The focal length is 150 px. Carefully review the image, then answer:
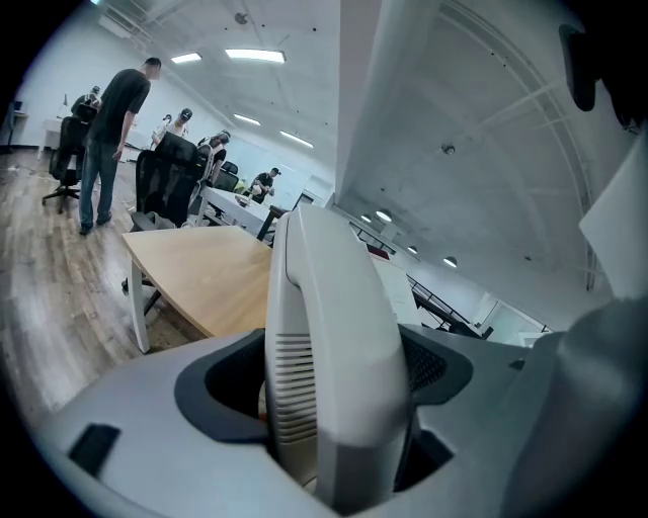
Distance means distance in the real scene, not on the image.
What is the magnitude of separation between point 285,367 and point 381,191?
17.967 feet

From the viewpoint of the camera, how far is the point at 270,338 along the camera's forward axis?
71 mm

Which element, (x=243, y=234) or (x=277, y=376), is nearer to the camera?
(x=277, y=376)

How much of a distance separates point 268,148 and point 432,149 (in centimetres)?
496.1

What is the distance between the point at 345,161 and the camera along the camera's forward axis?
236.5 centimetres

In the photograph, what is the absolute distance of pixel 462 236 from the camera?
3825mm

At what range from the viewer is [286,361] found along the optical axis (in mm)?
65

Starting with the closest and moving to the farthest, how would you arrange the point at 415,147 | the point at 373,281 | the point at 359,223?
the point at 373,281, the point at 415,147, the point at 359,223

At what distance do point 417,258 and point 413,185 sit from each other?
4.107 metres

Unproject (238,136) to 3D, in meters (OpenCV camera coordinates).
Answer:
(-3.150, -4.328, 4.254)

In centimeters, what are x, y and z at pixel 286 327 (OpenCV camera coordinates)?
(-2.0, 3.8, 7.4)

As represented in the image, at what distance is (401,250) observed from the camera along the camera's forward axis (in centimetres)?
682.8

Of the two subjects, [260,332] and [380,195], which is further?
[380,195]

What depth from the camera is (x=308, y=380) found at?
63mm

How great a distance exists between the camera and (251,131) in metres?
4.235

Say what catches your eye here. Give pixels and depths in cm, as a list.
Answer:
- handset (328,364): 5.3 cm

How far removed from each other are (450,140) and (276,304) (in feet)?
10.886

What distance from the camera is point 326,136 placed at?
378.7cm
